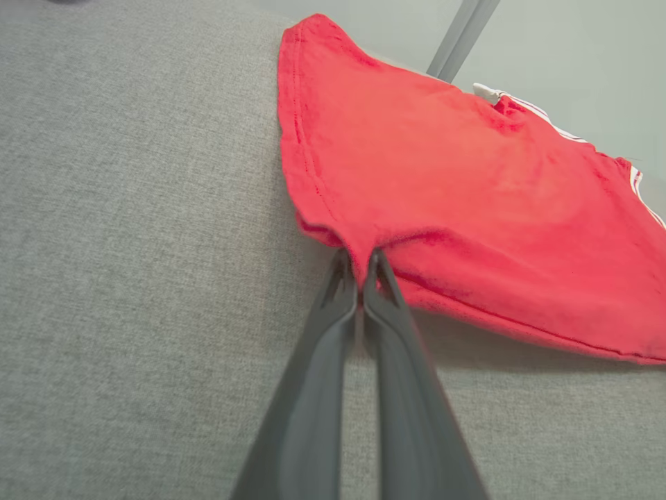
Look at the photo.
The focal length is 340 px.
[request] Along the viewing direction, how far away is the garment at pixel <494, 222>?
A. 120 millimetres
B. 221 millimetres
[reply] B
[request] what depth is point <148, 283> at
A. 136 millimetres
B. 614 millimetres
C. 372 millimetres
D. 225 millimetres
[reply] A
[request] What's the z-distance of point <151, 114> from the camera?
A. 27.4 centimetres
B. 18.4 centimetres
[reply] B
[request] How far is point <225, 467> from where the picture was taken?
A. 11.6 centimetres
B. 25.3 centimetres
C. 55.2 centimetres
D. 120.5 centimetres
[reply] A
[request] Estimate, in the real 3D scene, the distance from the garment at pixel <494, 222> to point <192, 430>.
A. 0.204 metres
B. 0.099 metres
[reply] A
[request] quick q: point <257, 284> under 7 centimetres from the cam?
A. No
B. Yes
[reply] A
